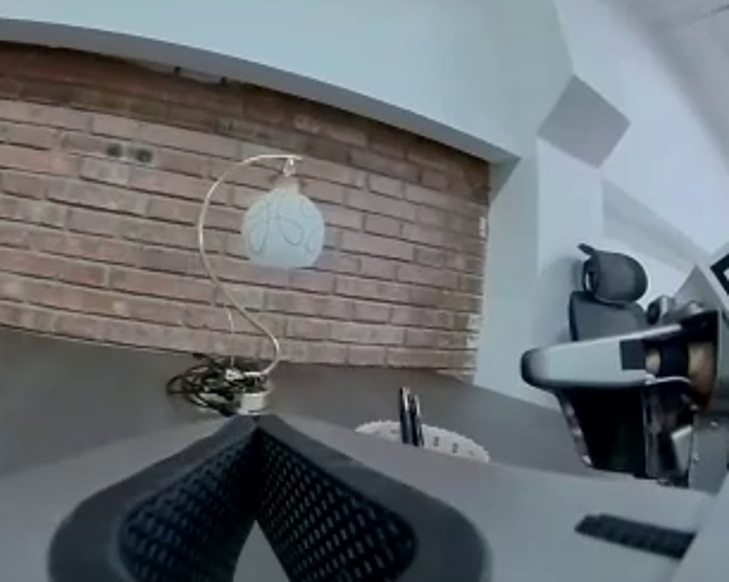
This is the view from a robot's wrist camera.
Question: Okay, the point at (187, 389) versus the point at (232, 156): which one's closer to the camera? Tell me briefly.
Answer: Closer: the point at (187, 389)

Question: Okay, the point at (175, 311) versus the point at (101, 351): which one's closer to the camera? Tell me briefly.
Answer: Closer: the point at (101, 351)

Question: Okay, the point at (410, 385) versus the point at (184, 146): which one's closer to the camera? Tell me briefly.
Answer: Closer: the point at (184, 146)

